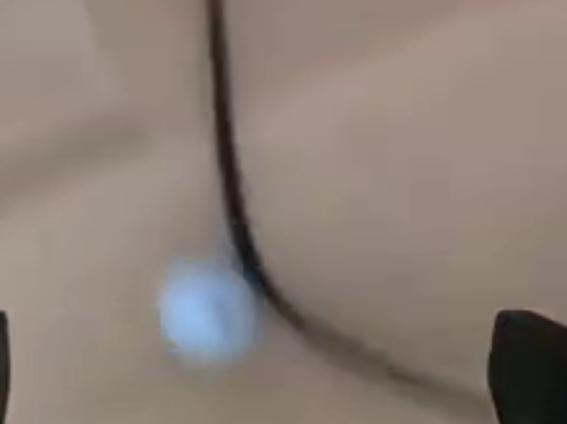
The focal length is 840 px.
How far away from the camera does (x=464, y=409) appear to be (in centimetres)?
10.0

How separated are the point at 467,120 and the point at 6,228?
0.340ft

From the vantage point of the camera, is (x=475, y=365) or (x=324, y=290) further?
(x=324, y=290)

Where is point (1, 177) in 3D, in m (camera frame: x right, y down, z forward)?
(-0.063, -0.008, 0.180)

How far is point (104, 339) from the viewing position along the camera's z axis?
18.0 centimetres

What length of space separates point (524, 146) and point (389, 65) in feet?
0.110

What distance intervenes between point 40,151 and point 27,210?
0.045ft

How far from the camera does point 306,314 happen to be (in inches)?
7.36

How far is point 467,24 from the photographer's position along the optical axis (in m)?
0.191

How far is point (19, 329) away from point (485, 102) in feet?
0.372

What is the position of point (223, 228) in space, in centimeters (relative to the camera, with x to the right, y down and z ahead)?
(-1.4, 0.4, 18.5)

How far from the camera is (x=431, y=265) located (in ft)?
0.622

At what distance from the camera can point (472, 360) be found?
0.319 ft

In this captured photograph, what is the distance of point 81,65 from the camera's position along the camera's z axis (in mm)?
183

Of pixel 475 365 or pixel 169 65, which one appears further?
pixel 169 65

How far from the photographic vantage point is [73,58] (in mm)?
183

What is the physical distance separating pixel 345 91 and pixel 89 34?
58 mm

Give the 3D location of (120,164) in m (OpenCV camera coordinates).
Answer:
(-0.036, -0.011, 0.183)

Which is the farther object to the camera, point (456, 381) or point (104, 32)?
point (104, 32)

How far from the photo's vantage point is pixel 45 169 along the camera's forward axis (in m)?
0.181
